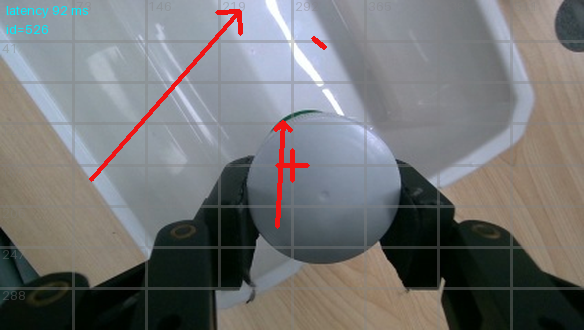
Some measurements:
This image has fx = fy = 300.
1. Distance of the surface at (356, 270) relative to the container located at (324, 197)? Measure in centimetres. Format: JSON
{"answer_cm": 21.6}
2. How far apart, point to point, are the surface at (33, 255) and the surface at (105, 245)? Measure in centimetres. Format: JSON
{"answer_cm": 6.3}
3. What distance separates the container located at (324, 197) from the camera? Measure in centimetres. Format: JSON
{"answer_cm": 8.1}
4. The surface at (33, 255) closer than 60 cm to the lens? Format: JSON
{"answer": true}
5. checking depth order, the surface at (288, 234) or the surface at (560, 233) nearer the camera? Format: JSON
{"answer": "surface at (288, 234)"}
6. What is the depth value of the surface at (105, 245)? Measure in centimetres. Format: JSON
{"answer_cm": 26.0}
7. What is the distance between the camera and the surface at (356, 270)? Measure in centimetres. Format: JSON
{"answer_cm": 27.2}
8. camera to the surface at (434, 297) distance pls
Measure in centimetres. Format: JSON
{"answer_cm": 27.9}
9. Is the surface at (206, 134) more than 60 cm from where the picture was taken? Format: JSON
{"answer": false}
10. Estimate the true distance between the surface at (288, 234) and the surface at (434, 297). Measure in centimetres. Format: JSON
{"answer_cm": 25.9}
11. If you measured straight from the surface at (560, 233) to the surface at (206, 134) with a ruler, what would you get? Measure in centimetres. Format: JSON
{"answer_cm": 33.3}
